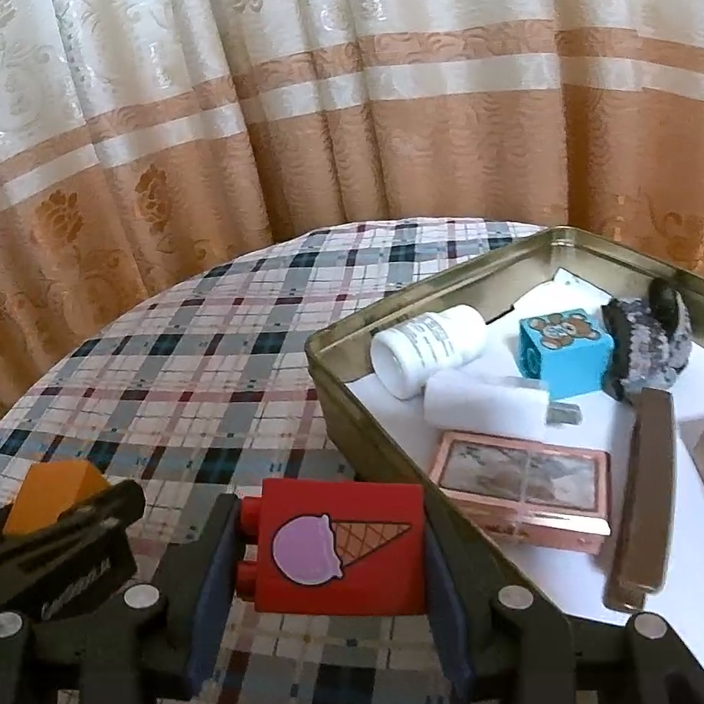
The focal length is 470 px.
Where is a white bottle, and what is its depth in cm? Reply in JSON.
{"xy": [430, 348], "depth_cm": 22.0}
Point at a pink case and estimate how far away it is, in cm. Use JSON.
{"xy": [522, 489], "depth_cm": 15.8}
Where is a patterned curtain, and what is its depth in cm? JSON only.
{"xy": [319, 87], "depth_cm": 39.8}
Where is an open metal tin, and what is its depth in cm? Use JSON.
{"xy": [335, 386], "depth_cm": 19.2}
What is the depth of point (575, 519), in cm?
14.4
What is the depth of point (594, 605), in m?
0.133
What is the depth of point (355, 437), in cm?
19.3
